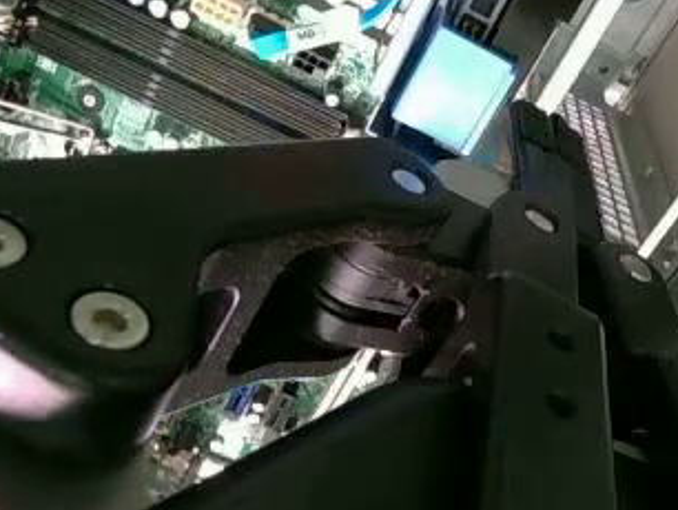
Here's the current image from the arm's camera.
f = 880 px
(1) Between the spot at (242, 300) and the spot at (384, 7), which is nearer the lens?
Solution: The spot at (242, 300)
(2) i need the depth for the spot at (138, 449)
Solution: 78 mm
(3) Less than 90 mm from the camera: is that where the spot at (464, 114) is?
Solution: No
